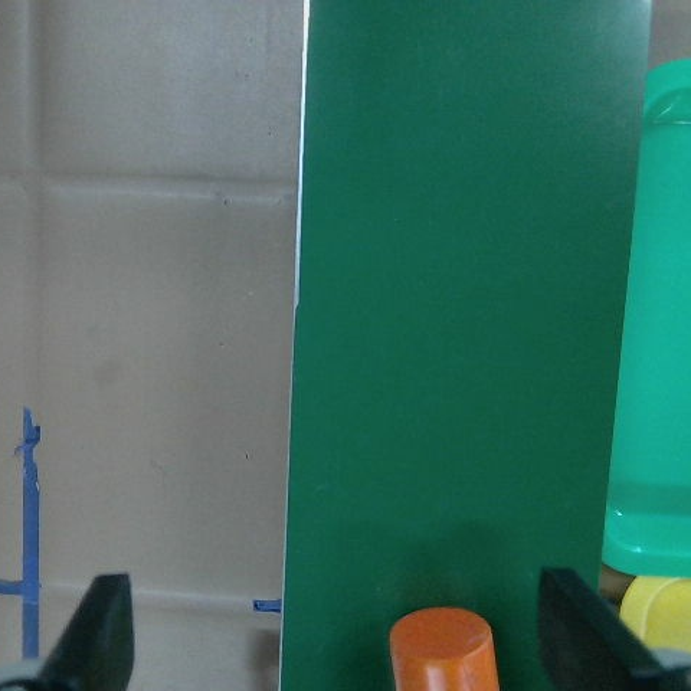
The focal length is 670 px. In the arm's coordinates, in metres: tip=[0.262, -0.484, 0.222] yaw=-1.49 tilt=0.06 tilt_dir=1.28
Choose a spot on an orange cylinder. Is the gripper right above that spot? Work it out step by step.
Orange cylinder: pixel (441, 644)
Where the gripper would land: (327, 447)
Error right in the image ≈ 0.049 m
Error up in the image ≈ -0.082 m
Image right, in the arm's axes = (cos(yaw), sin(yaw)) = (cos(-1.49), sin(-1.49)) = (0.081, -0.997)
Image up, in the arm's axes = (-sin(yaw), cos(yaw)) = (0.997, 0.081)
Move = error right × image right + error up × image up = 0.049 × (0.081, -0.997) + (-0.082) × (0.997, 0.081) = (-0.078, -0.055) m
Goal = tip + move = (0.262, -0.484) + (-0.078, -0.055) = (0.184, -0.539) m
Length of the move = √((-0.078)² + (-0.055)²) = 0.095 m
Lined up (within 0.02 m)? 0.095 ≥ 0.02, so no
